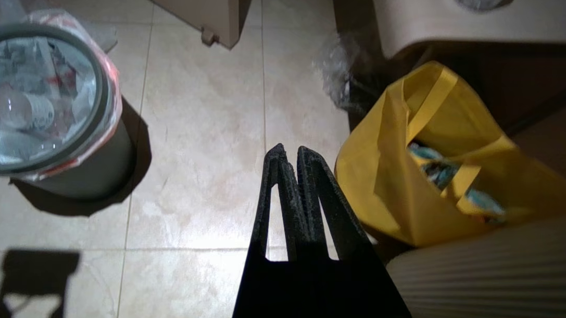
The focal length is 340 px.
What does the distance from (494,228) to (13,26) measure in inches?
31.42

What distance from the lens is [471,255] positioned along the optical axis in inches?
16.66

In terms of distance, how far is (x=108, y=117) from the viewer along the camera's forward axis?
53.1cm

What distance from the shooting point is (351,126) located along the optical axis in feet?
2.816

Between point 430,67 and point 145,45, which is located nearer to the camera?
point 430,67

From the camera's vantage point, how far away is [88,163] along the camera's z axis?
565mm

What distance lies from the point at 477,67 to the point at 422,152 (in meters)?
0.423

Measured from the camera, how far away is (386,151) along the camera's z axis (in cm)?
61.3

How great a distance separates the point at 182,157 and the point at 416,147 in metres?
0.508

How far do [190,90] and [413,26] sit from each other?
1.803 ft

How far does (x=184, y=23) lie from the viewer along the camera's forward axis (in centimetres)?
90.7

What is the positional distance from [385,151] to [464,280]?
260mm

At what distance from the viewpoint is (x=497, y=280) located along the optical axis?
0.365 m

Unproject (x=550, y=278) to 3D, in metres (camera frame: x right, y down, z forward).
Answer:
(0.236, 0.105, 0.299)

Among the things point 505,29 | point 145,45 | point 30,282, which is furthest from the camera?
point 145,45

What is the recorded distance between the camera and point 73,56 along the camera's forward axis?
0.557 meters

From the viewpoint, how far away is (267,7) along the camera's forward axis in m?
0.955

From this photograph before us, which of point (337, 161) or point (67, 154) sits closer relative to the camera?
point (67, 154)

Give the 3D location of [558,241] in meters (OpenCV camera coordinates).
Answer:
(0.245, 0.073, 0.303)

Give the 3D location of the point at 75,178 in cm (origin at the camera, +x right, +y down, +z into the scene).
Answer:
(-37.4, 3.6, 58.4)

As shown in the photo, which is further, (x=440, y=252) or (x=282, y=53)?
(x=282, y=53)

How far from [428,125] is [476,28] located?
6.42 inches

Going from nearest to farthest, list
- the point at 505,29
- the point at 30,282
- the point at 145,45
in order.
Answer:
the point at 505,29 < the point at 30,282 < the point at 145,45
